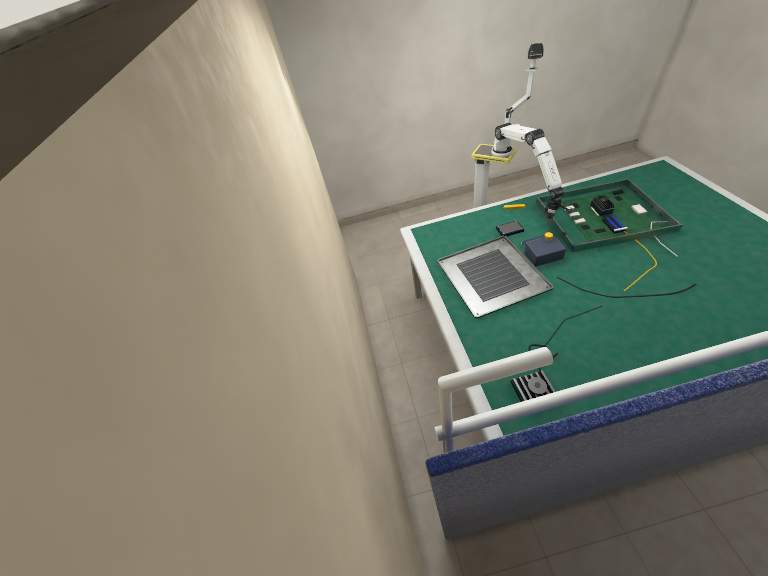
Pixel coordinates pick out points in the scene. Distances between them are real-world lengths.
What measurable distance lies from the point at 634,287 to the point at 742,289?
0.467m

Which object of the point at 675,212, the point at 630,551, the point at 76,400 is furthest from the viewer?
the point at 675,212

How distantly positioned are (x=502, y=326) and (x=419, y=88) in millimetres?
2263

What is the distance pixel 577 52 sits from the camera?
297.0 centimetres

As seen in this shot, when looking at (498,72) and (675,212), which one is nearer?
(675,212)

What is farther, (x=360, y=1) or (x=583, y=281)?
(x=360, y=1)

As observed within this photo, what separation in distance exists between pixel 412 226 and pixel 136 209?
223.0cm

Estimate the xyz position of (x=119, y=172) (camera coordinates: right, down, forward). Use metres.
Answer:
(-0.180, -0.079, 0.229)

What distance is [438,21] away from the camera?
2587 mm

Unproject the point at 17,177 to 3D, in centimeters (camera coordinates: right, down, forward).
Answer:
(-17.1, -5.2, 15.7)

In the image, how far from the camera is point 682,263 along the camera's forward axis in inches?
71.67

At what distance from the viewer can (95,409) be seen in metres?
0.164

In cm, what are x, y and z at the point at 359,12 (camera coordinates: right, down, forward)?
(-17.8, -200.3, 244.5)

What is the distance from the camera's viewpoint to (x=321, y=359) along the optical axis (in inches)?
27.49

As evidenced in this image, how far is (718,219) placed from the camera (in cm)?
198.0

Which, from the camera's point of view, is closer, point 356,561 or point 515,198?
point 356,561

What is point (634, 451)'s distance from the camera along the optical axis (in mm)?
1042

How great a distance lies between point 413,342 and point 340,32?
7.851 feet

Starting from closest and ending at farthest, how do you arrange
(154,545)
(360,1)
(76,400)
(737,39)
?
(76,400), (154,545), (360,1), (737,39)

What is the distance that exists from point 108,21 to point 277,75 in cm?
89.1

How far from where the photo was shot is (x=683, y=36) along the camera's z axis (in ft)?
9.912

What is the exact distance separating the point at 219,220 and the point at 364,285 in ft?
8.903

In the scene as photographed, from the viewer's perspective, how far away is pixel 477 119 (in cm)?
321.0
